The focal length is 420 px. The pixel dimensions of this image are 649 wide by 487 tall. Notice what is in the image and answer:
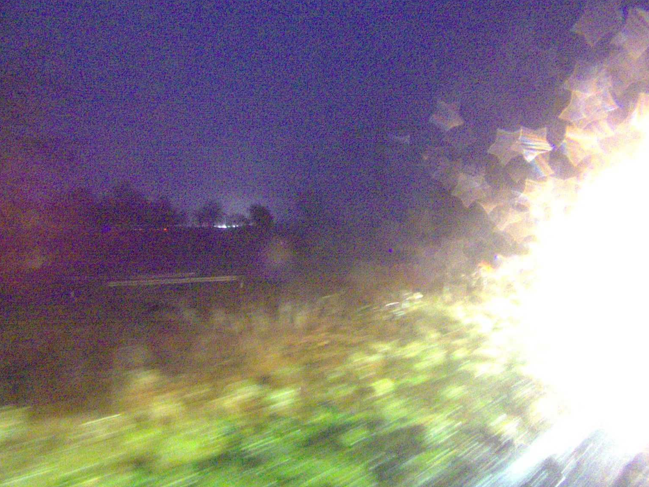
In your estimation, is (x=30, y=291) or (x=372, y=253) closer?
(x=30, y=291)

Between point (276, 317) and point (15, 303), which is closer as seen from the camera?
point (276, 317)

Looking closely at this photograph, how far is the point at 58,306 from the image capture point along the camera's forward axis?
2331 centimetres

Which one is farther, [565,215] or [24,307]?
[565,215]

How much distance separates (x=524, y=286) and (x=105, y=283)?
2839cm

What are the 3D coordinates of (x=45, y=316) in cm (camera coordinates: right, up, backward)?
(-1406, -355, -2101)

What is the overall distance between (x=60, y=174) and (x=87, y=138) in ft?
8.35

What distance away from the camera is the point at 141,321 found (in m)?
27.7

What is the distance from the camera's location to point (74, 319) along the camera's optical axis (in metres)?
21.5

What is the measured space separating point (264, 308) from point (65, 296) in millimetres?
18549

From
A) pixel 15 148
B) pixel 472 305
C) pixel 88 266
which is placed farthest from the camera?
pixel 88 266

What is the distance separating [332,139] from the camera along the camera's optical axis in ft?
7.97

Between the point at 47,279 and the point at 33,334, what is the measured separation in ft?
72.1

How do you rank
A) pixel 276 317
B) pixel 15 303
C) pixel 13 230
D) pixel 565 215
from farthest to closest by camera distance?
pixel 565 215 → pixel 15 303 → pixel 13 230 → pixel 276 317

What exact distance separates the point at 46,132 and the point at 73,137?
1994 millimetres

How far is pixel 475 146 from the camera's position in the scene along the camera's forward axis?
7.72ft

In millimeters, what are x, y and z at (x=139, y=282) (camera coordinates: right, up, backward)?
(-13381, -2744, -30358)

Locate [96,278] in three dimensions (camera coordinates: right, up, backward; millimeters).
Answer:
(-19148, -2863, -35073)

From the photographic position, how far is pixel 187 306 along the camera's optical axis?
2889 centimetres

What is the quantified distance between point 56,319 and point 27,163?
746 centimetres

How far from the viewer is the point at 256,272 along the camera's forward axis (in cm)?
4394

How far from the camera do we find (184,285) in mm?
30666

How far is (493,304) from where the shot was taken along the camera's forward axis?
24.3 ft
